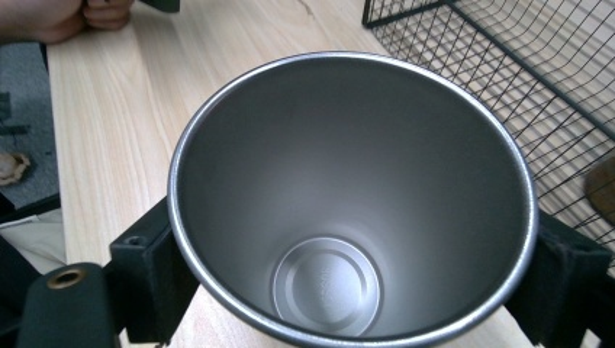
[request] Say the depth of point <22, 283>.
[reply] roughly 25.2 cm
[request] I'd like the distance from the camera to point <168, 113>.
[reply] roughly 26.9 cm
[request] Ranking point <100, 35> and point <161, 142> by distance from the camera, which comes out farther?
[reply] point <100, 35>
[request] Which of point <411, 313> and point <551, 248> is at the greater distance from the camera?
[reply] point <411, 313>
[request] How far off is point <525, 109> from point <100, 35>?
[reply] roughly 41.4 cm
